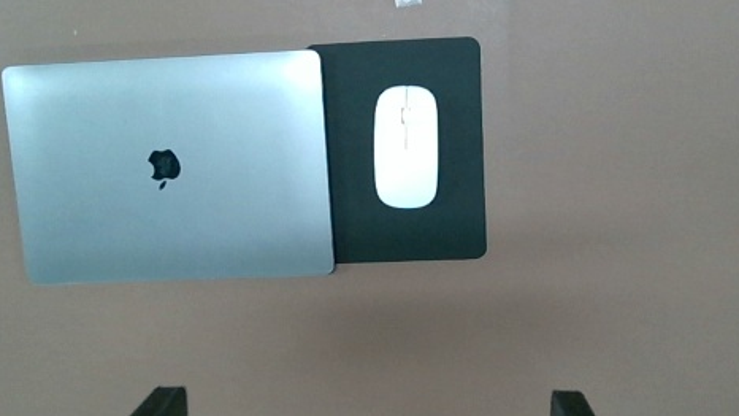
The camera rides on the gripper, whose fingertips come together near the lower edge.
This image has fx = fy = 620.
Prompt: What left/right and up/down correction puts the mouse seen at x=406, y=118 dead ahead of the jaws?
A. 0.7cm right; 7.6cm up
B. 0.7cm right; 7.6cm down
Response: A.

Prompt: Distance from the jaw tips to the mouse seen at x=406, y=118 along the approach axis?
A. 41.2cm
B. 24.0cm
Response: A.

